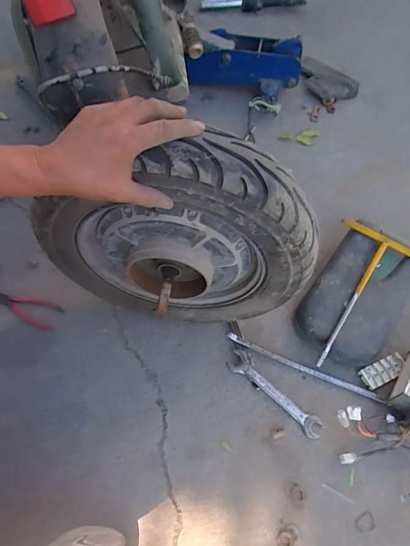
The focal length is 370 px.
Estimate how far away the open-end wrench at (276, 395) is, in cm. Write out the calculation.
Edges: (233, 350), (319, 429)
Actual span across the view ≈ 20.1 cm
Apparent span = √((319 - 233)² + (429 - 350)²) = 117 px
Depth = focal length × actual span / apparent span = 370 × 20.1 / 117 = 63.6 cm
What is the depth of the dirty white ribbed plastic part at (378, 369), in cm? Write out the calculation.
Edges: (362, 382), (404, 361)
Actual span across the view ≈ 8.3 cm
Apparent span = √((404 - 362)² + (382 - 361)²) = 47 px
Depth = focal length × actual span / apparent span = 370 × 8.3 / 47 = 65.3 cm
